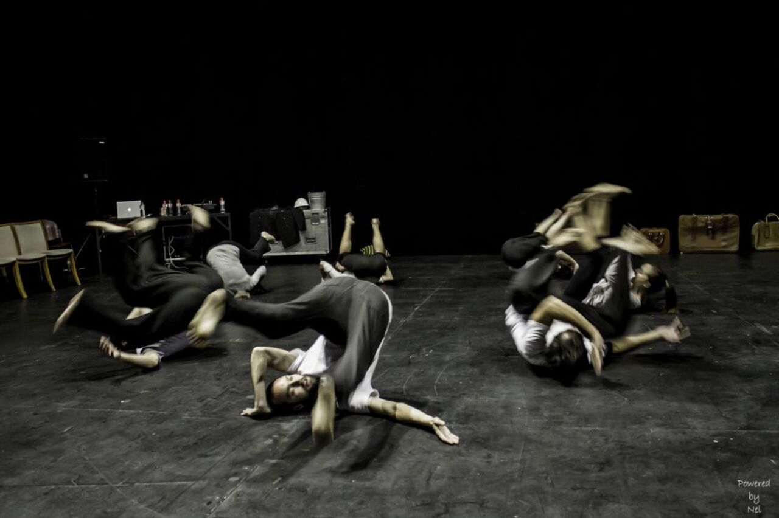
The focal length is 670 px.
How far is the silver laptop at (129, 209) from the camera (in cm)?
907.0
